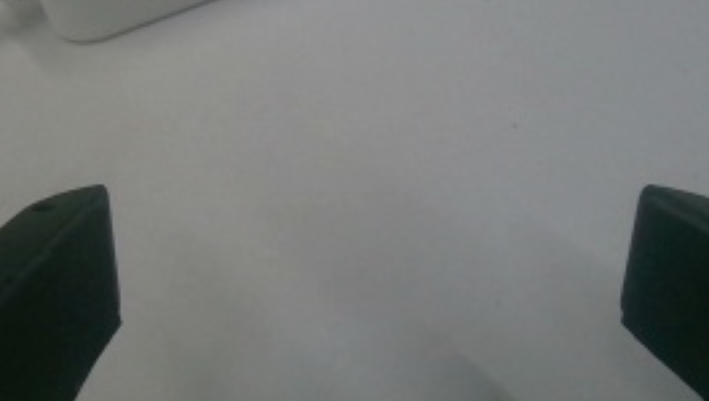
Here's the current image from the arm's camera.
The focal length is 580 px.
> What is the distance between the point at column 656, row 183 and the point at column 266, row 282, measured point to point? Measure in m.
0.106 metres
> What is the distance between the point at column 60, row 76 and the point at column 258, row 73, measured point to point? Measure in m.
0.070 metres
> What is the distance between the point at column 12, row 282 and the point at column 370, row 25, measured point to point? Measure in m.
0.165 metres
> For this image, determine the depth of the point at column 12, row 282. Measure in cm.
6.2 centimetres
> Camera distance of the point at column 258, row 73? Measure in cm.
19.0 centimetres
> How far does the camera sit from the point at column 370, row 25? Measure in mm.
205 millimetres
